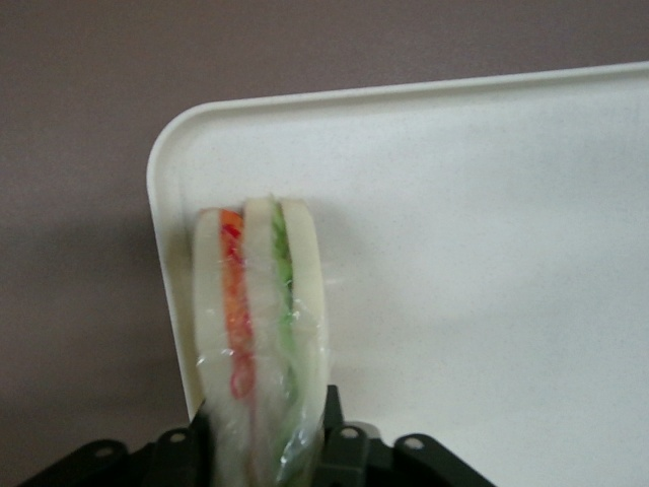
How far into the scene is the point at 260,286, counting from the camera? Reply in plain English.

The point at 260,286 has a depth from the camera of 13.3 cm.

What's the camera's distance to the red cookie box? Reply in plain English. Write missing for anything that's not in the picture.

missing

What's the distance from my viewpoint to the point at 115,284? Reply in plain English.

Along the camera's viewing axis, the point at 115,284 is 19.1 cm out.

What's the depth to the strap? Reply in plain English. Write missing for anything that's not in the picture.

missing

